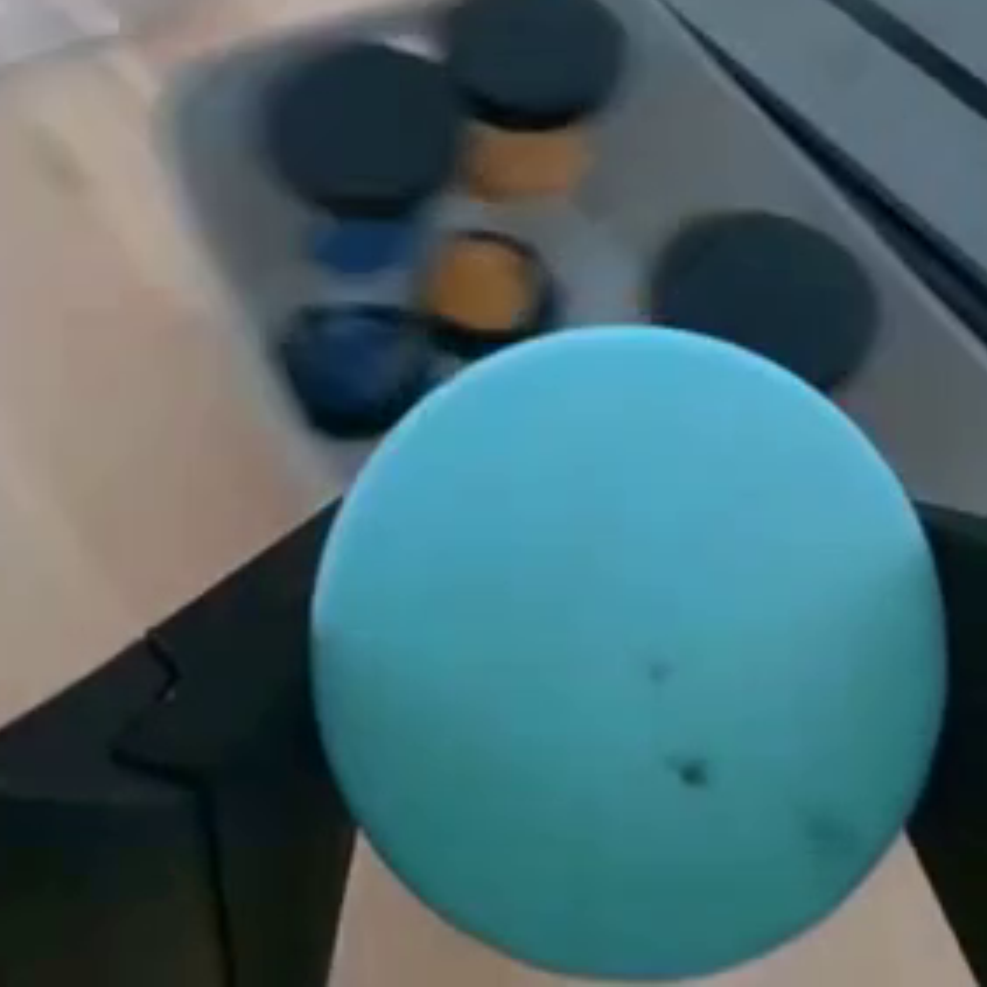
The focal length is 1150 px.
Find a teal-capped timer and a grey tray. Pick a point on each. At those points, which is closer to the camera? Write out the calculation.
Teal-capped timer: at (631, 635), depth ≈ 7.8 cm
Grey tray: at (694, 159), depth ≈ 31.1 cm
Comparison: 7.8 < 31.1
Answer: teal-capped timer
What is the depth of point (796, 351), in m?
0.217
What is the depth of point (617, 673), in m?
0.077
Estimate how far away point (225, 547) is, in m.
0.290
